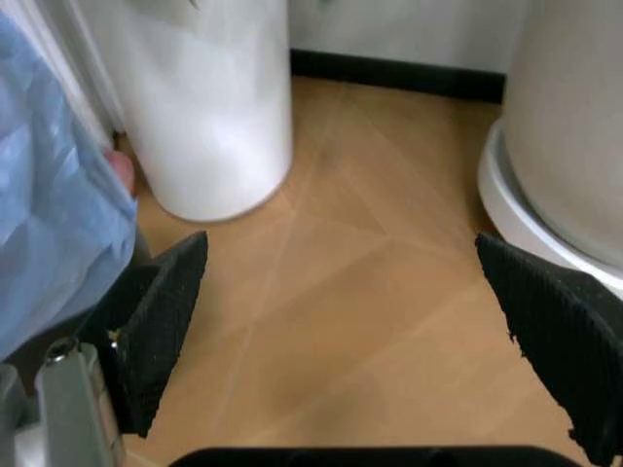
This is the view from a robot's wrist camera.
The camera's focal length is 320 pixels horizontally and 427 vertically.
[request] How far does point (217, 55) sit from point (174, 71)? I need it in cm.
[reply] It's about 6.7 centimeters.
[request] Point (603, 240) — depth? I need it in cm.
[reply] Somewhere near 41.1 centimeters.
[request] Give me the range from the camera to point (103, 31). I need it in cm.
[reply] Maybe 45.9 centimeters.
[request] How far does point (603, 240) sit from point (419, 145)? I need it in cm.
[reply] It's about 39.7 centimeters.
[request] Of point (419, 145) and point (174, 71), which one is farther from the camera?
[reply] Farther: point (419, 145)
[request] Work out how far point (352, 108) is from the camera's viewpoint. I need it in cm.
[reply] About 84.1 centimeters.
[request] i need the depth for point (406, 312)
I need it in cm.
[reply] It's 52.3 centimeters away.
